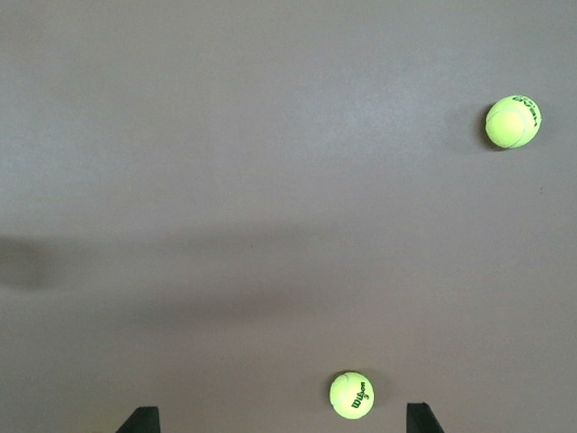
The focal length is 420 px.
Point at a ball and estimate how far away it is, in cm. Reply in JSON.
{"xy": [514, 118], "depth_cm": 52.5}
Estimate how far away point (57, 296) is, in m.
0.654
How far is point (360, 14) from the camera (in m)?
0.554
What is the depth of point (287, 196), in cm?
61.1
